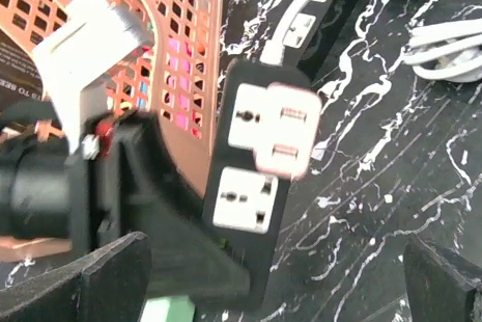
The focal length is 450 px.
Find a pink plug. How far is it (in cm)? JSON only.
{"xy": [288, 128], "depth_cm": 22.2}
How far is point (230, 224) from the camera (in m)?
0.266
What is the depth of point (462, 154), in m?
0.340
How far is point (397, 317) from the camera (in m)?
0.325
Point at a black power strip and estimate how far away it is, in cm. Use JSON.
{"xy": [257, 185], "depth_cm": 25.8}
